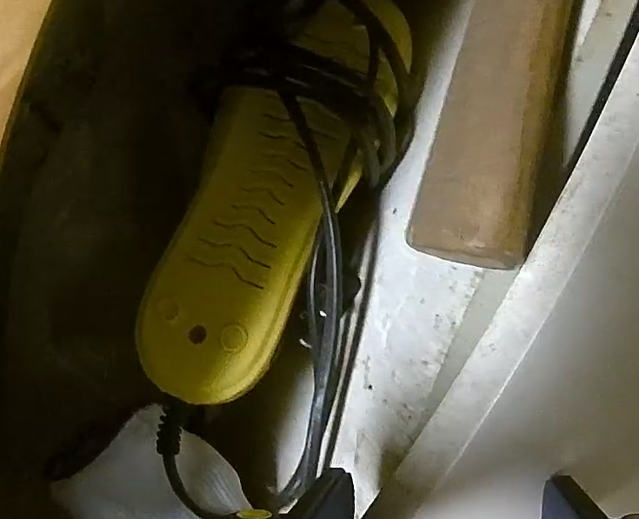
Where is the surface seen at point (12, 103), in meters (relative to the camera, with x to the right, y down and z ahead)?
(-0.052, -0.027, 0.099)

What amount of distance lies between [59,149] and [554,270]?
19.8 cm

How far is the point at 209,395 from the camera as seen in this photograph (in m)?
0.190

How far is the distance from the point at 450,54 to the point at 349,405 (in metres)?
0.118

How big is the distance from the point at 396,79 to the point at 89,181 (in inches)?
5.06

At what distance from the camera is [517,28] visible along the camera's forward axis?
0.145 metres

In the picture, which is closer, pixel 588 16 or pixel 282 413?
pixel 588 16

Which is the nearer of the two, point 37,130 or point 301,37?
point 301,37

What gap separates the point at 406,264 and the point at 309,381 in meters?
0.053

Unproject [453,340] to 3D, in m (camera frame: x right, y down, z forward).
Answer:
(0.035, 0.021, 0.166)

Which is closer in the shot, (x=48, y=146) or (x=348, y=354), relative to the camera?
(x=348, y=354)

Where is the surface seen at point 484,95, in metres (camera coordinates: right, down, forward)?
(0.038, -0.040, 0.147)

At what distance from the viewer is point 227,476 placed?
217 mm

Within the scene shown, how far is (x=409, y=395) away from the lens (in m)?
0.176

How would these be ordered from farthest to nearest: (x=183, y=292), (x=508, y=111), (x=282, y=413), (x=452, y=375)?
(x=282, y=413) > (x=183, y=292) > (x=452, y=375) > (x=508, y=111)

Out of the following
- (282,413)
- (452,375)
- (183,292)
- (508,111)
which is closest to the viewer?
(508,111)

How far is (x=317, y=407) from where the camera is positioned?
0.664 feet

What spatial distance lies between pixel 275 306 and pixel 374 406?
0.138ft

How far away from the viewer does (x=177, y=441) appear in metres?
0.199

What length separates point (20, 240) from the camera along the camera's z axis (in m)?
0.229

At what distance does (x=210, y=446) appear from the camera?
0.220 meters

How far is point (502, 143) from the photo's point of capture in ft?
0.464

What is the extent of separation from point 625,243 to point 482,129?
0.042 m
